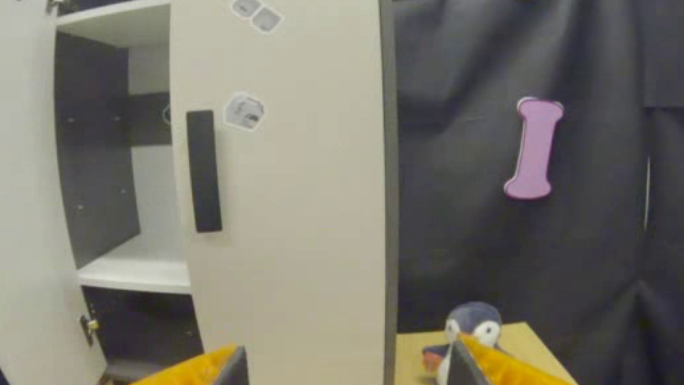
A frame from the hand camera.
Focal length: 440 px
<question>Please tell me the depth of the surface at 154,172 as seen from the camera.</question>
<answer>I'd estimate 809mm.</answer>
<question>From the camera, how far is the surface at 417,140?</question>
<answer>Roughly 1062mm.</answer>
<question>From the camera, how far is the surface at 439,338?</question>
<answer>Approximately 1075mm.</answer>
